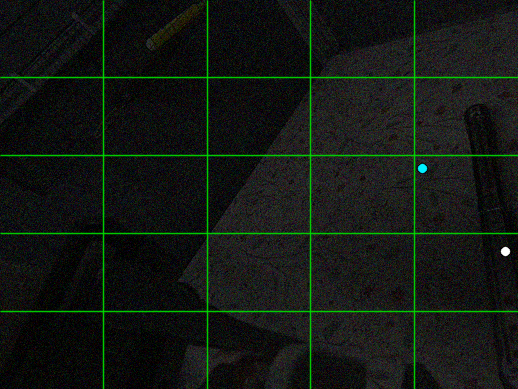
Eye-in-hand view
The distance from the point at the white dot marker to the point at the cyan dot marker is 0.17 m.
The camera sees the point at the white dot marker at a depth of 0.25 m.
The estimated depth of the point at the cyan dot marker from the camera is 0.40 m.
